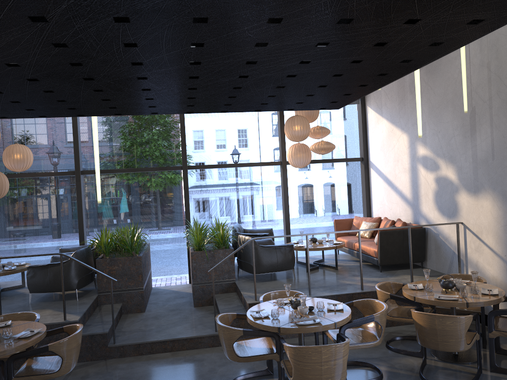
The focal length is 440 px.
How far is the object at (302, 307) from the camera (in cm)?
437.9
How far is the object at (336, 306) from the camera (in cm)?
465.2
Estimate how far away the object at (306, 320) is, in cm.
423.1
